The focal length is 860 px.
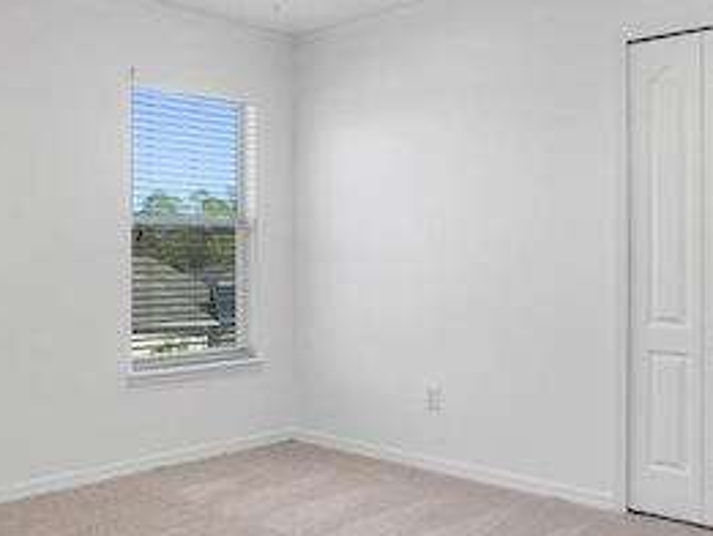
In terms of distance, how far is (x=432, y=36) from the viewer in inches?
192

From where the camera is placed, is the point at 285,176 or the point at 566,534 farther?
the point at 285,176

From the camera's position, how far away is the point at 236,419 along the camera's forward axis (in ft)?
17.0

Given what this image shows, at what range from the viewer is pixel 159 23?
4.69m

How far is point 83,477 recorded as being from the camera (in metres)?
4.28

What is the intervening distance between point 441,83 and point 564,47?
69 cm

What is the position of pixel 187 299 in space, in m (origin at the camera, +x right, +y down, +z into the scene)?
(-1.01, 0.19, 4.98)

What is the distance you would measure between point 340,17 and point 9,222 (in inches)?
91.9

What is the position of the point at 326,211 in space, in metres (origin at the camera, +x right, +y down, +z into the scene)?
(-0.21, -0.35, 5.39)

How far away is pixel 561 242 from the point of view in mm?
4472

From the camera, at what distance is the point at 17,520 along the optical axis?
3670mm

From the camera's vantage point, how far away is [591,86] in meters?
4.37

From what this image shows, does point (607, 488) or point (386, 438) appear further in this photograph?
point (386, 438)

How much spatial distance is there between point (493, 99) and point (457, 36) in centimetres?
42

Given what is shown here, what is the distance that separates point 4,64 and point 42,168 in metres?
0.54

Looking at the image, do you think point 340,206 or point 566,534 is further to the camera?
point 340,206

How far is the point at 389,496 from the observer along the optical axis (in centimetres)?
437

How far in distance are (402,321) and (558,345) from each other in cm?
91

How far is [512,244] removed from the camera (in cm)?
463

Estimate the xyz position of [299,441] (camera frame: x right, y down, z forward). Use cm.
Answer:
(-39, 110, 550)

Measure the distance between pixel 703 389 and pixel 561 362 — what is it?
625mm
